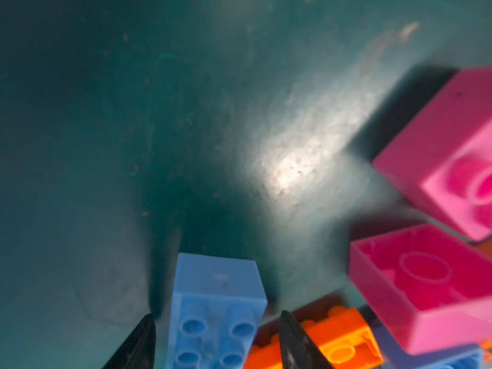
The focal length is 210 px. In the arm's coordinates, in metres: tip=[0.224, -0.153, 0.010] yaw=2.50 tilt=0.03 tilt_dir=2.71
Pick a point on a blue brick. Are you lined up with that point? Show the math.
Blue brick: pixel (215, 307)
Spot straight below the gripper: (215, 320)
Offset right in the image ≈ 0.000 m
Offset up in the image ≈ 0.028 m
Image right, in the arm's axes = (cos(yaw), sin(yaw)) = (cos(2.50), sin(2.50)) = (-0.801, 0.598)
Image up, in the arm's axes = (-sin(yaw), cos(yaw)) = (-0.598, -0.801)
Move = offset right × image right + offset up × image up = 0.000 × (-0.801, 0.598) + 0.028 × (-0.598, -0.801) = (-0.017, -0.022) m
Goal = tip + move = (0.224, -0.153) + (-0.017, -0.022) = (0.207, -0.175) m
Length of the move = √((-0.017)² + (-0.022)²) = 0.028 m
Lined up (within 0.02 m)? 0.028 ≥ 0.02, so no
